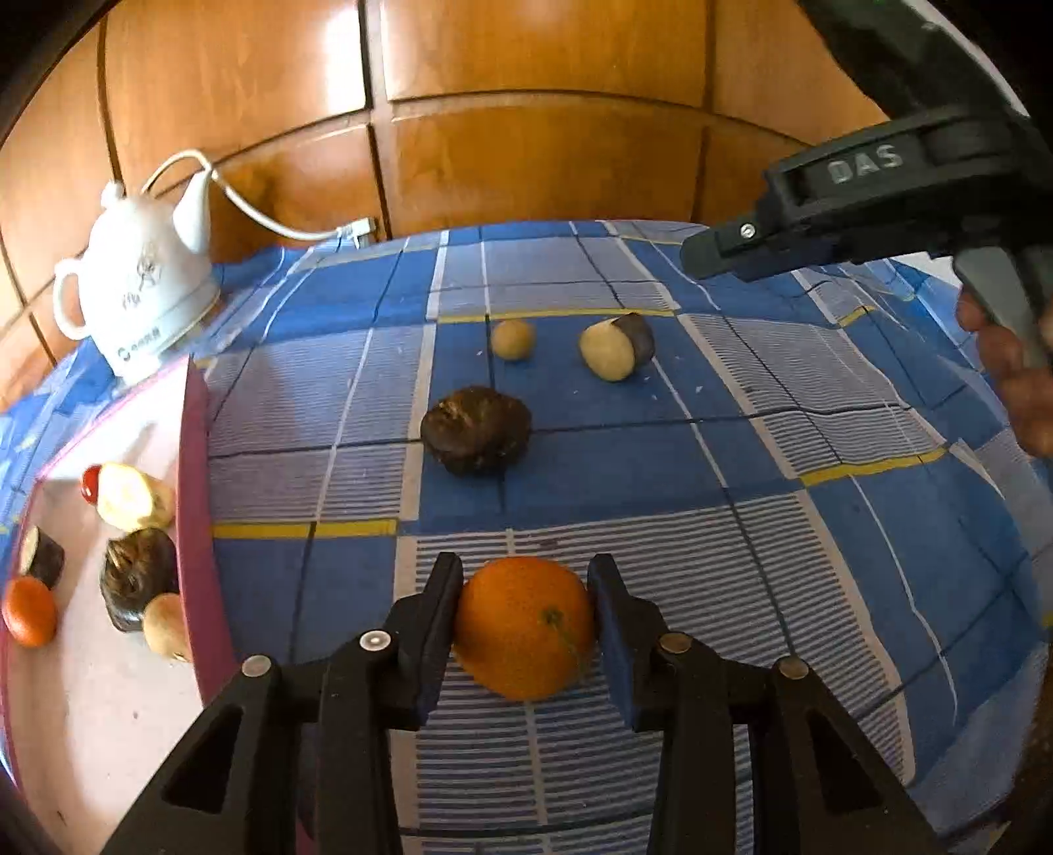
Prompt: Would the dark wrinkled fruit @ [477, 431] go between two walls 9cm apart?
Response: Yes

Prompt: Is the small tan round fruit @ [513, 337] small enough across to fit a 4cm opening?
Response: Yes

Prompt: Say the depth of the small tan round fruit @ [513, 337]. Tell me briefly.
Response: Around 21.4cm.

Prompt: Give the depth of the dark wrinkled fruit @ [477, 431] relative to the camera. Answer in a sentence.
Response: The depth is 15.4cm.

